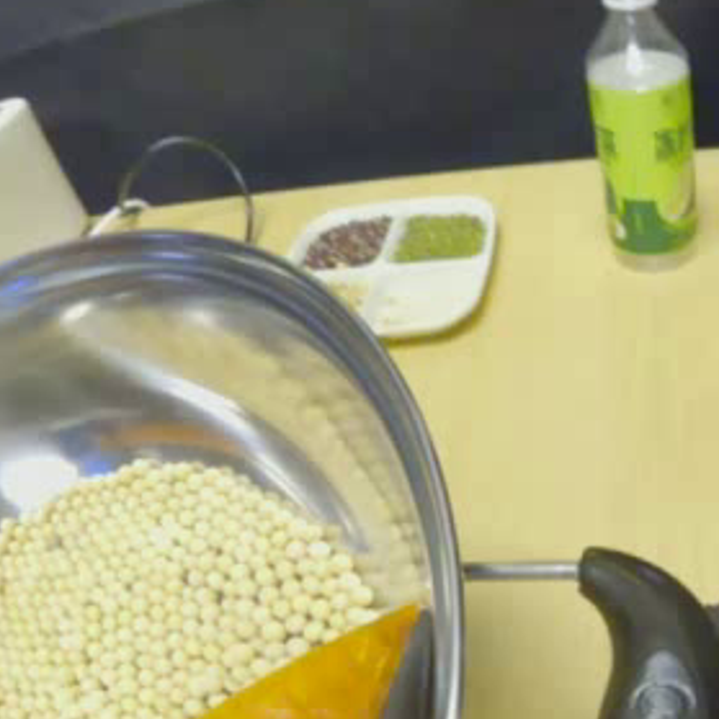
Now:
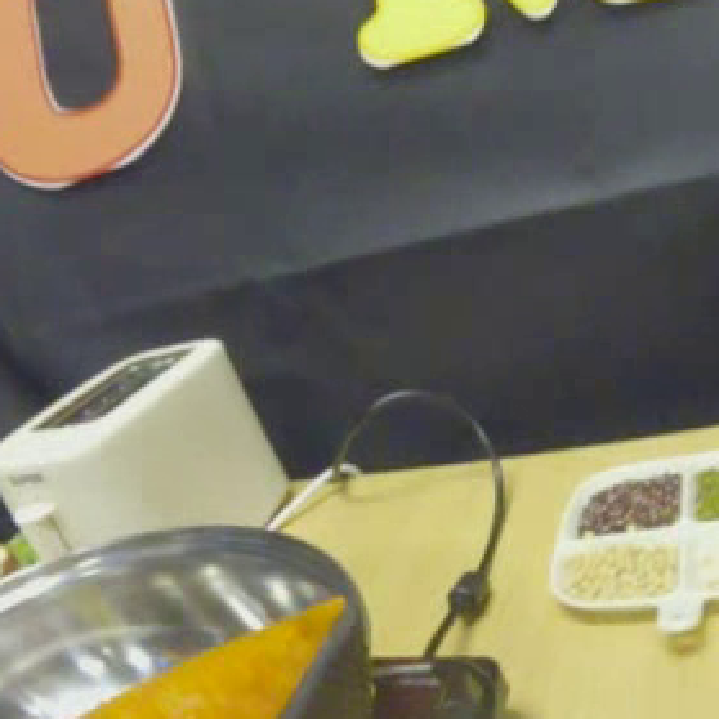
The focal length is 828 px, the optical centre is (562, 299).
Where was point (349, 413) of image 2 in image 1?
[131, 155]
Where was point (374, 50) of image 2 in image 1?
out of view
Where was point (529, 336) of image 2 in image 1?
[296, 88]
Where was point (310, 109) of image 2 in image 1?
out of view
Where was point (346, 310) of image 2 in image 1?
[140, 67]
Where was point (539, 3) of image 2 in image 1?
out of view
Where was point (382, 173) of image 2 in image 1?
out of view
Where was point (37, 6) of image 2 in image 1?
out of view
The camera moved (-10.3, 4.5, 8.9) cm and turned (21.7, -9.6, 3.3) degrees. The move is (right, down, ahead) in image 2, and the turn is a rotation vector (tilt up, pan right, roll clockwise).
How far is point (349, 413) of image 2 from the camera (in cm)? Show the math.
Same point in image 1: (131, 155)
Lens distortion: too large to triangulate
Depth by eye ≈ 79.3 cm
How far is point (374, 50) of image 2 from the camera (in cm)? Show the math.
Same point in image 1: out of view, so can't triangulate
Depth by eye ≈ 70.3 cm
